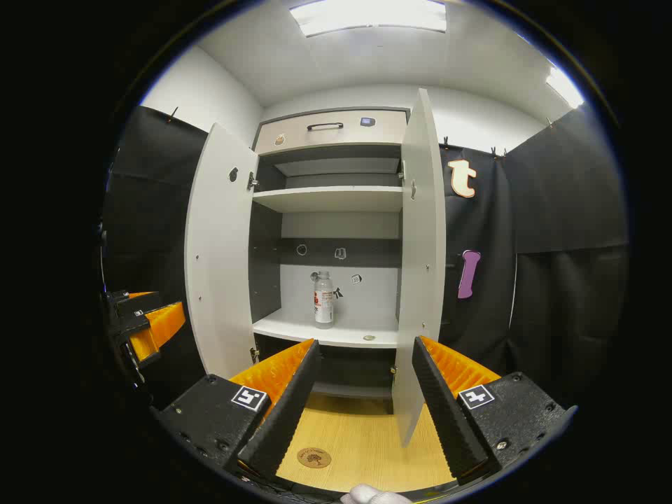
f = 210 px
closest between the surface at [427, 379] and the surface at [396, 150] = surface at [427, 379]
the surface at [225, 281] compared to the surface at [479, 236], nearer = surface at [225, 281]
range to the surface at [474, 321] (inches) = 34.7
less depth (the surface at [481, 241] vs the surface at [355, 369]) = surface at [355, 369]
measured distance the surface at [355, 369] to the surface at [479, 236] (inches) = 36.3
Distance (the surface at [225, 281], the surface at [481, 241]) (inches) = 44.4
